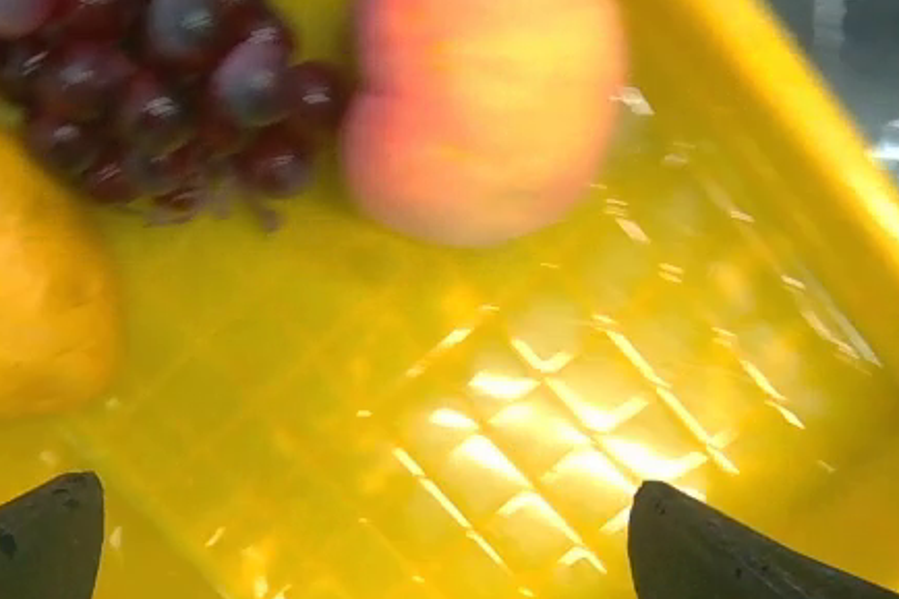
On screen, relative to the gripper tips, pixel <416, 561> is lower.
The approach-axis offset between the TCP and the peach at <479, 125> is 3.7 in.
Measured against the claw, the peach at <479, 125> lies right.
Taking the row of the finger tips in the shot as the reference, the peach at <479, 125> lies above it.
